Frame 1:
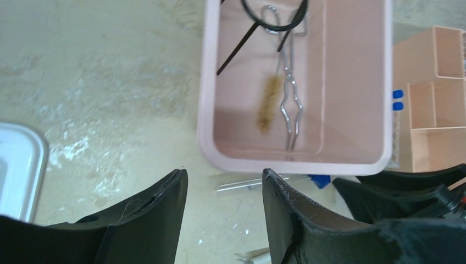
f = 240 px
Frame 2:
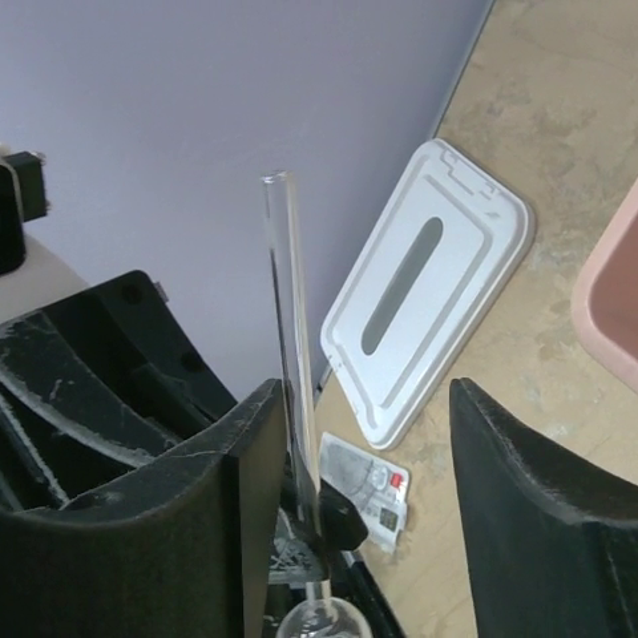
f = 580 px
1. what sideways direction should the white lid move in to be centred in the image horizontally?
left
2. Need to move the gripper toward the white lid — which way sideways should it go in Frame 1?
left
